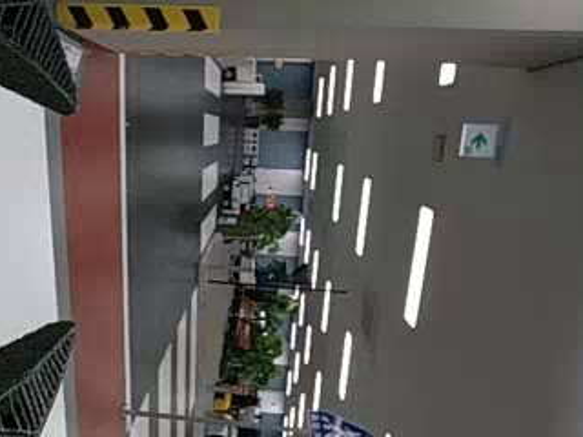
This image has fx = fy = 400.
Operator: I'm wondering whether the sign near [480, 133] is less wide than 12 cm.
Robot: nope
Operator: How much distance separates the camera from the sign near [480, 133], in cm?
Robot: 270 cm
